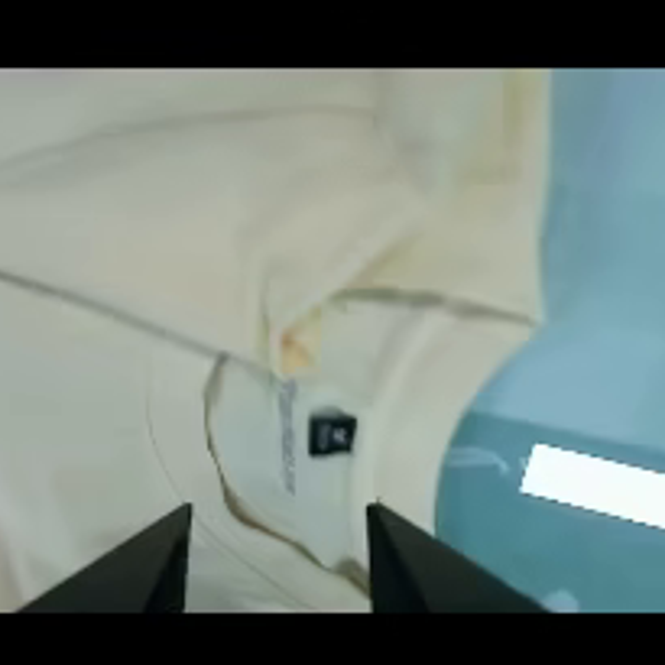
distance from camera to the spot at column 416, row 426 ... 26.6 centimeters
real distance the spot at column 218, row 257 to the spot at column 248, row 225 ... 1.6 centimeters
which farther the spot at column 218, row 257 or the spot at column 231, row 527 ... The spot at column 231, row 527
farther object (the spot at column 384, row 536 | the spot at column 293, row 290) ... The spot at column 293, row 290
